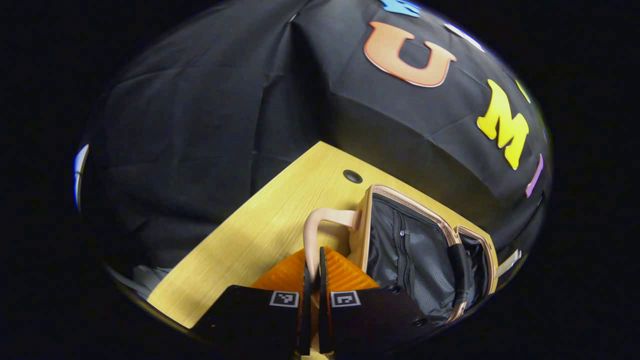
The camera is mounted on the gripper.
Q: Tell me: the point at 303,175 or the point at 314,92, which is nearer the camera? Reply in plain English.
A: The nearer one is the point at 303,175.
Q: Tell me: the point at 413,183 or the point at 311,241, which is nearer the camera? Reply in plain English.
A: The nearer one is the point at 311,241.
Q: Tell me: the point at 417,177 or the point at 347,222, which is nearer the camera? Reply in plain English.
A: The nearer one is the point at 347,222.
